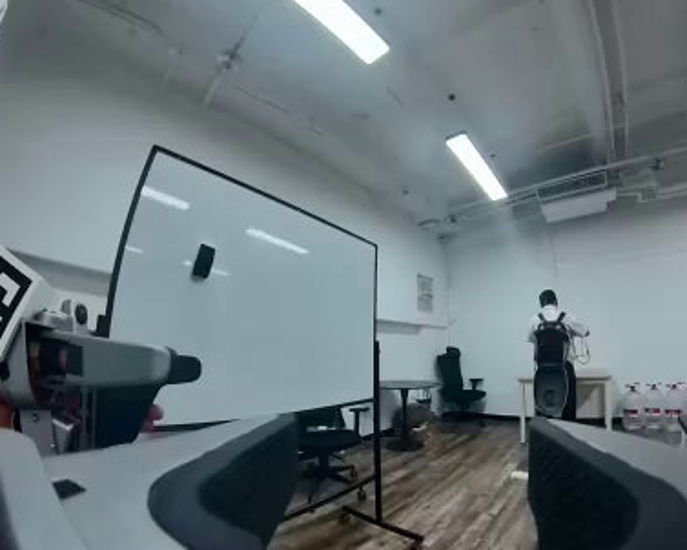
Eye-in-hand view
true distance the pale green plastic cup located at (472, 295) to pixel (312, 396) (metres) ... no pale green plastic cup visible
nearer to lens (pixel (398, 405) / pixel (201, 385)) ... pixel (201, 385)
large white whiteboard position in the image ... (246, 305)
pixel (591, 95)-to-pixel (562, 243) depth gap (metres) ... 1.45
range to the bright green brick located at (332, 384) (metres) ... no bright green brick in view
